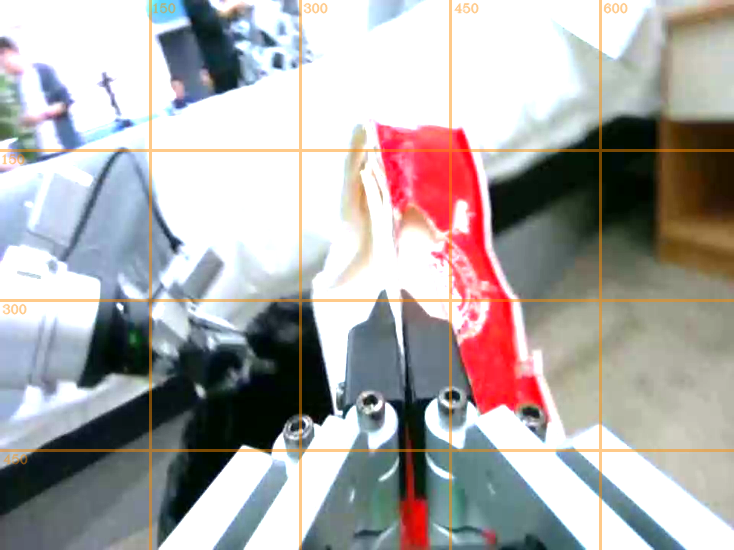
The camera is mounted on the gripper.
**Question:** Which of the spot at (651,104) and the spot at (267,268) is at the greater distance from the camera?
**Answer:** The spot at (651,104).

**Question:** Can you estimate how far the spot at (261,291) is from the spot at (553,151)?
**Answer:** 0.601 m.

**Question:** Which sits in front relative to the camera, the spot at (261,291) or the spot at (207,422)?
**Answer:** The spot at (207,422).

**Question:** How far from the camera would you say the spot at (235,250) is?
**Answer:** 0.568 m.

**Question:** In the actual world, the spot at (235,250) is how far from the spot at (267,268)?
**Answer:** 0.053 m.

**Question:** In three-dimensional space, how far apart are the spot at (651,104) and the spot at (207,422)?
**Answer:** 0.942 m.

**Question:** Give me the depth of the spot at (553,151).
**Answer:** 0.757 m.

